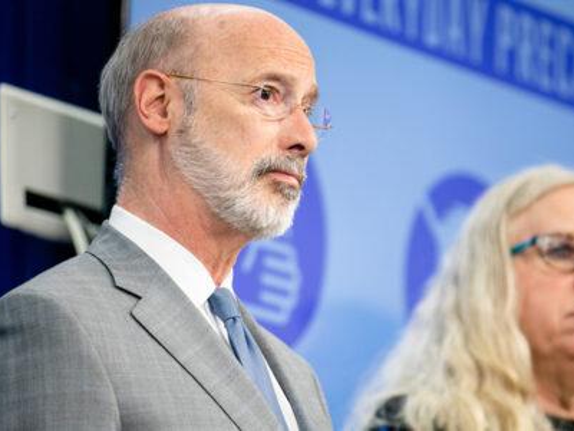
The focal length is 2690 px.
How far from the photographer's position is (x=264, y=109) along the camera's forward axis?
4979 millimetres

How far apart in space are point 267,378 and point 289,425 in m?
0.12

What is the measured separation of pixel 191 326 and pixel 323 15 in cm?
284

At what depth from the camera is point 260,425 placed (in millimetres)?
4205

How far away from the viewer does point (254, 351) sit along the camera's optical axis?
4.69 meters

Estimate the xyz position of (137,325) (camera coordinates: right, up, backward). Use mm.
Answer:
(-241, -176, -4321)

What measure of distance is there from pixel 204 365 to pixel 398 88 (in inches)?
132

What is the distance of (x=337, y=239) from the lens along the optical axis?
7.10 metres

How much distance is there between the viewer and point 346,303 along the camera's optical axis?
23.3 ft

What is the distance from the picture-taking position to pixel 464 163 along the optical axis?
7.97 m

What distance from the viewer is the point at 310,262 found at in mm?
6940

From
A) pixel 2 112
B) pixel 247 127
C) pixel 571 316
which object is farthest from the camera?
pixel 571 316

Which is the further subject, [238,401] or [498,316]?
[498,316]

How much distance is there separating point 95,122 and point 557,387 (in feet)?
5.11

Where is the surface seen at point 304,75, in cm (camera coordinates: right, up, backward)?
(3, 27, -514)

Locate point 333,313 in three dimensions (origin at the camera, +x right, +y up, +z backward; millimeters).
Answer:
(122, -257, -7015)

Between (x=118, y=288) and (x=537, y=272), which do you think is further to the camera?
(x=537, y=272)

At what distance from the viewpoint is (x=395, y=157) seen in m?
7.49

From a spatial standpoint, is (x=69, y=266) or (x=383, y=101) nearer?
(x=69, y=266)

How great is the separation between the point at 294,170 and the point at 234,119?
0.49 feet

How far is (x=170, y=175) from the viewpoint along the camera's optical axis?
16.1 ft

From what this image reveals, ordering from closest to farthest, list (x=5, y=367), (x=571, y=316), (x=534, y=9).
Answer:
(x=5, y=367)
(x=571, y=316)
(x=534, y=9)

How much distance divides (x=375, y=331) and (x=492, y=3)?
151 cm
